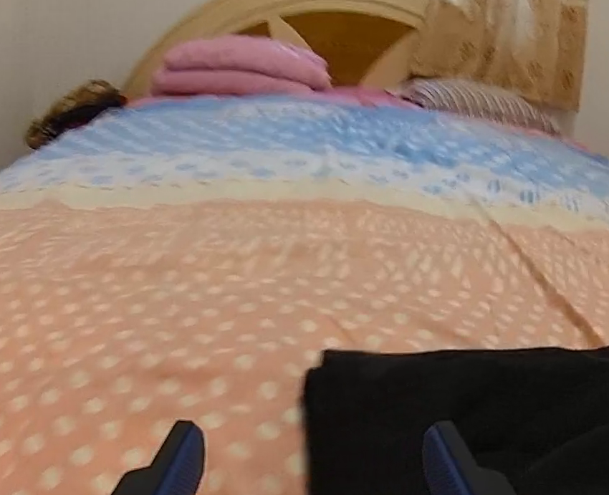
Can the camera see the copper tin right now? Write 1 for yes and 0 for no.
0
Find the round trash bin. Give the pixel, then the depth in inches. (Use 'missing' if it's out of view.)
missing
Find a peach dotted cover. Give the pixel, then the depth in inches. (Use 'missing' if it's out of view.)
(72, 344), 8.6 inches
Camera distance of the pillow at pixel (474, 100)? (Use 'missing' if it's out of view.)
60.3 inches
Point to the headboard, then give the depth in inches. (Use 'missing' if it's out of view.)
(315, 7), 65.1 inches
